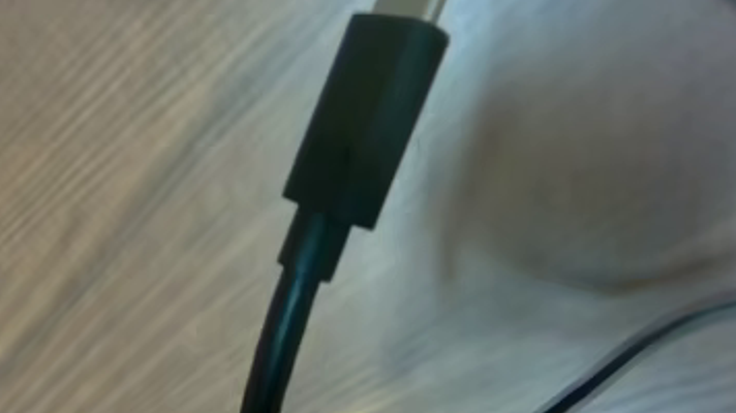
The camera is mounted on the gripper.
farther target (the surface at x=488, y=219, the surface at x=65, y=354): the surface at x=65, y=354
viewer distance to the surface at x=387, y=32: 3.7 inches
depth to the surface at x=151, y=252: 9.7 inches
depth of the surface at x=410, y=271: 8.9 inches
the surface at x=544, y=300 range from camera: 8.6 inches
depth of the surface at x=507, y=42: 8.1 inches
